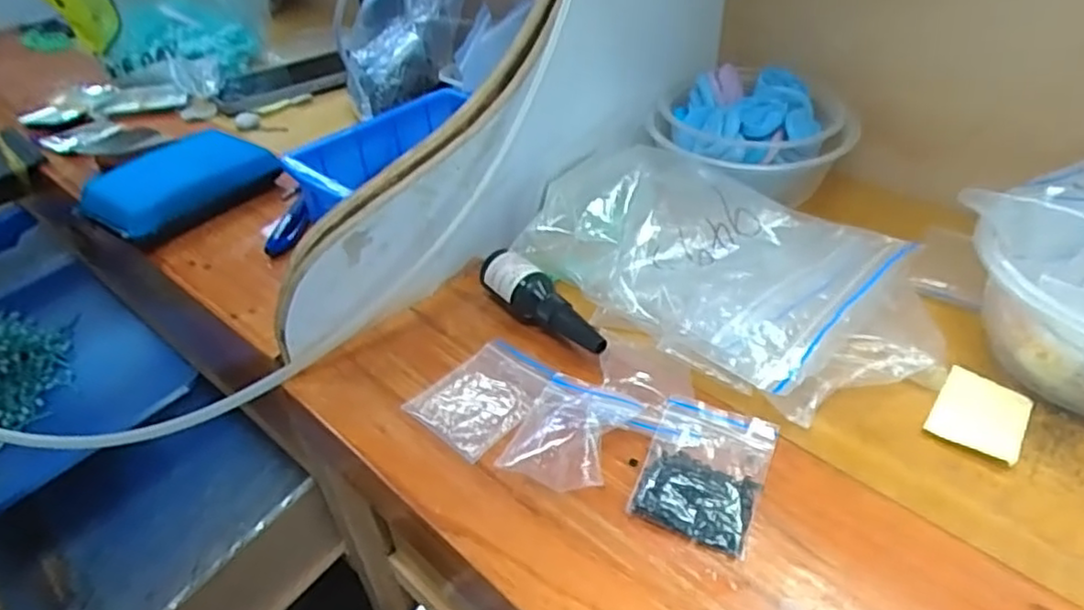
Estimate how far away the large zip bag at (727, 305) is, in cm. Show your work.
Edge pixels: (563, 174), (943, 381)
Actual span ≈ 23.0 cm
Span in pixels = √((943 − 563)² + (381 − 174)²) = 433 px
Focal length ≈ 680 px
Distance = focal length × actual span / span in pixels = 680 × 23.0 / 433 = 36.1 cm
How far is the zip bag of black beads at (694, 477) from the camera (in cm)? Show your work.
Edge pixels: (737, 413), (691, 540)
Actual span ≈ 5.8 cm
Span in pixels = √((737 − 691)² + (540 − 413)²) = 135 px
Distance = focal length × actual span / span in pixels = 680 × 5.8 / 135 = 29.2 cm
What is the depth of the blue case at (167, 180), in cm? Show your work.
Edge pixels: (97, 222), (261, 146)
Actual span ≈ 12.5 cm
Span in pixels = √((261 − 97)² + (222 − 146)²) = 181 px
Distance = focal length × actual span / span in pixels = 680 × 12.5 / 181 = 47.0 cm
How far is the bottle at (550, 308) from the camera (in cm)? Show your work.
Edge pixels: (495, 250), (599, 354)
Actual span ≈ 7.9 cm
Span in pixels = √((599 − 495)² + (354 − 250)²) = 147 px
Distance = focal length × actual span / span in pixels = 680 × 7.9 / 147 = 36.5 cm
